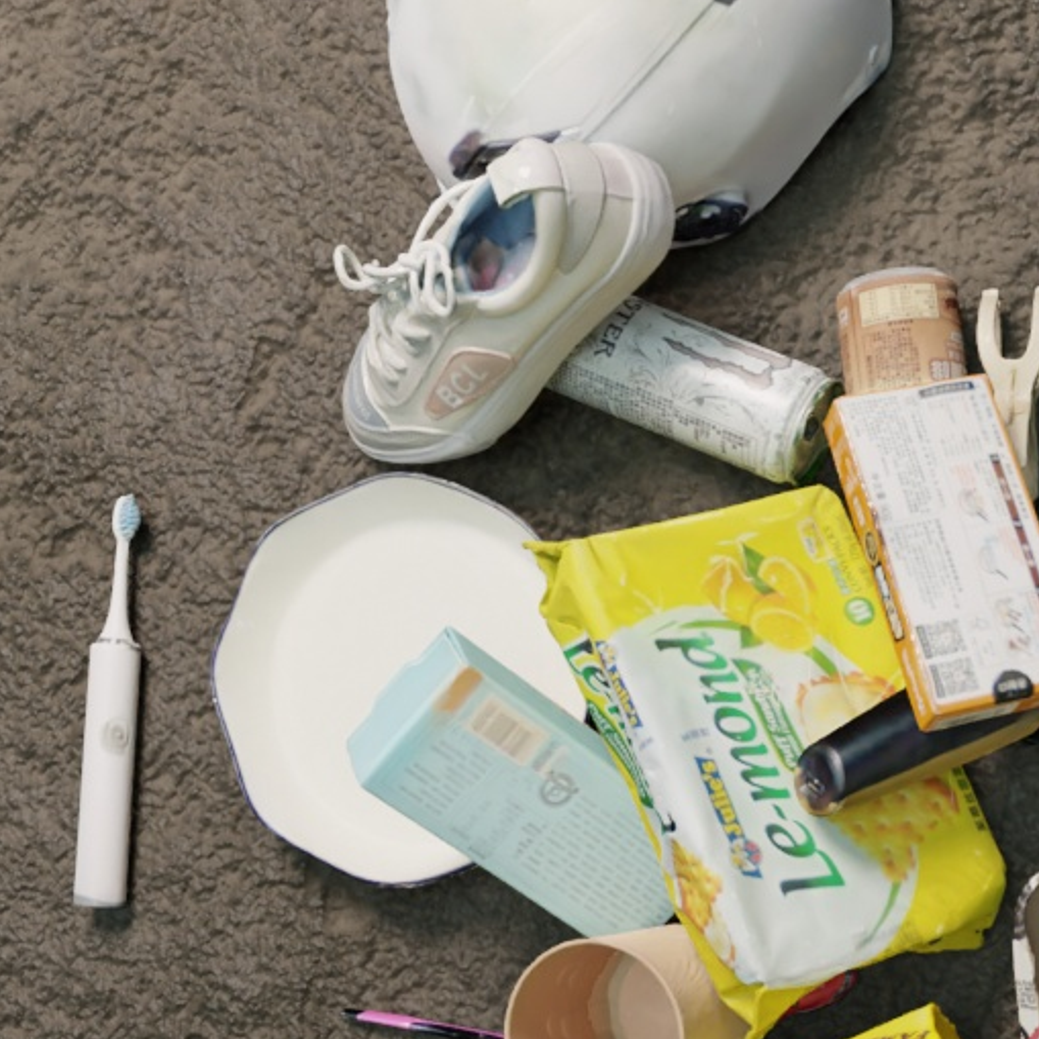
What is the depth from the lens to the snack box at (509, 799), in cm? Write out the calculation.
Edges: (377, 696), (673, 913)
True size across the view ≈ 17.2 cm
Size in pixels = √((673 − 377)² + (913 − 696)²) = 367 px
Focal length ≈ 1870 px
Distance = focal length × true size / size in pixels = 1870 × 17.2 / 367 = 87.6 cm
